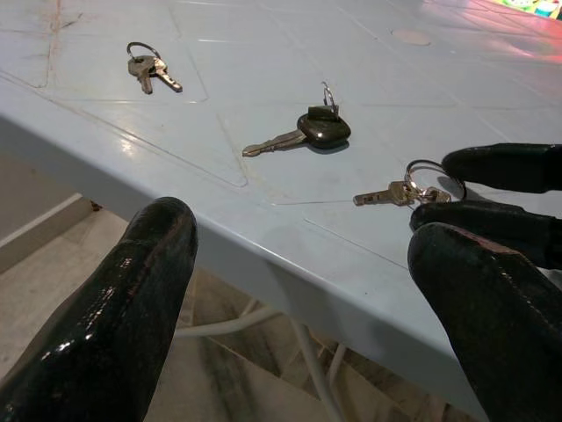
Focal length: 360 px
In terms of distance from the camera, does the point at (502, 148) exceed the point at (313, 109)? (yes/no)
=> no
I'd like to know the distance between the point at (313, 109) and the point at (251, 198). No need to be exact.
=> I get 9 centimetres.
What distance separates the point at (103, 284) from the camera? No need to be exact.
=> It's 6 centimetres away.
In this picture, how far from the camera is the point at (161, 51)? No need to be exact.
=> About 32 centimetres from the camera.
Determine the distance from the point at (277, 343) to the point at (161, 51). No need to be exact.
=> About 77 centimetres.
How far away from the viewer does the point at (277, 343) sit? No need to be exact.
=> It's roughly 91 centimetres from the lens.
